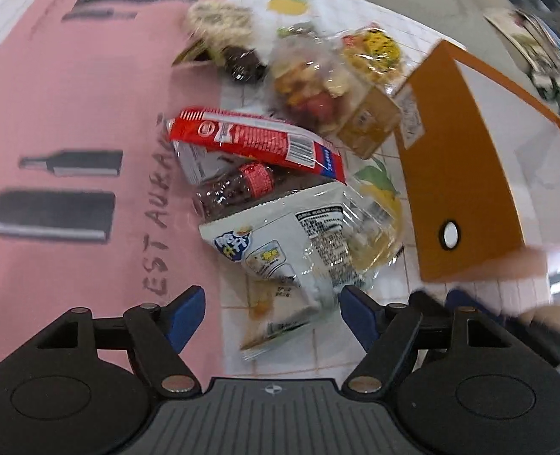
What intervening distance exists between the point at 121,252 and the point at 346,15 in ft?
1.450

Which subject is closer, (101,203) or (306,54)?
(101,203)

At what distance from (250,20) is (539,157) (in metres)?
0.466

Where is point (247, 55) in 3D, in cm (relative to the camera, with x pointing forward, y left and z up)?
(26.5, 3.0, 16.1)

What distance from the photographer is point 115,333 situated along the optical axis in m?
0.084

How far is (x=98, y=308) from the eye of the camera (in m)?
0.187

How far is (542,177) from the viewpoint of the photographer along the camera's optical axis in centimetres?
36.3

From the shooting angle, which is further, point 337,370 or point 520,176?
point 520,176

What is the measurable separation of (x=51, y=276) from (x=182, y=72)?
218 mm

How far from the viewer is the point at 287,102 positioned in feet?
0.854

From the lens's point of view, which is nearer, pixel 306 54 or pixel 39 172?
pixel 39 172

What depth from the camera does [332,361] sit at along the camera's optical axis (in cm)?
22.3

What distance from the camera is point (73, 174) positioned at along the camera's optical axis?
0.689 feet

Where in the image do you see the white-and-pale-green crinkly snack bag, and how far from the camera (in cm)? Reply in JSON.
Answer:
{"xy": [284, 238], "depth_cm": 18.9}

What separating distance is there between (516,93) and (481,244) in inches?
9.55

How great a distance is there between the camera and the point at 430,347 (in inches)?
3.46

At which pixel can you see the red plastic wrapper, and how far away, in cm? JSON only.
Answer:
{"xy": [254, 141], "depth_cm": 22.4}

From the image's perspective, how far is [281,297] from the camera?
184 millimetres

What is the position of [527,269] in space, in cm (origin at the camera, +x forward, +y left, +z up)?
(25.9, -26.3, -4.7)
